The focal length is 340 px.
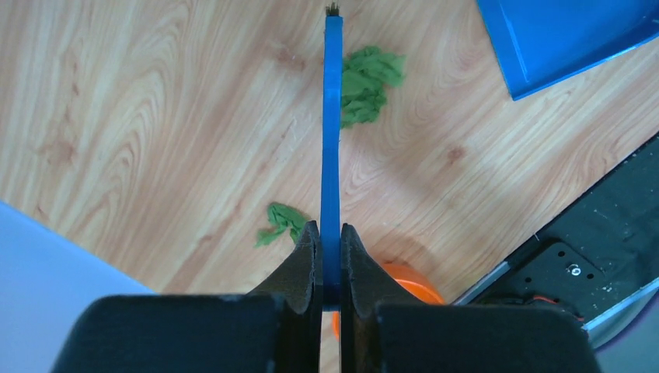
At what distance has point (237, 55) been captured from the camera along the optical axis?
11.42 inches

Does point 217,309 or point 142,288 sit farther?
point 142,288

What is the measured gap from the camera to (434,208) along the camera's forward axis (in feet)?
1.072

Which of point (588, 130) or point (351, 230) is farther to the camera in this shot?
point (588, 130)

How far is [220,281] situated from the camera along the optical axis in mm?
392

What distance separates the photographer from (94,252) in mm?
394

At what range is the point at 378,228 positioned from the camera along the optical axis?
34.2cm

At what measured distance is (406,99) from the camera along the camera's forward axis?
0.951 ft

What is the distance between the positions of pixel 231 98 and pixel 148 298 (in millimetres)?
298

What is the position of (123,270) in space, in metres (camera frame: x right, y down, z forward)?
(-0.255, 0.098, 0.401)

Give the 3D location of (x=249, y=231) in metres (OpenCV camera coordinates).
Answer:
(-0.092, 0.045, 0.360)

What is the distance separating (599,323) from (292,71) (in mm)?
405

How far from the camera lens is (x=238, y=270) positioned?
383 millimetres

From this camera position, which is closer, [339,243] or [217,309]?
[217,309]

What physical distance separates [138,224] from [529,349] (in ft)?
1.365

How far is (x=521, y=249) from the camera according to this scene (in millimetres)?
333

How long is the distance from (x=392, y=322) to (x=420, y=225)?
1.033 ft

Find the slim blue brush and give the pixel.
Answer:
[332,116]
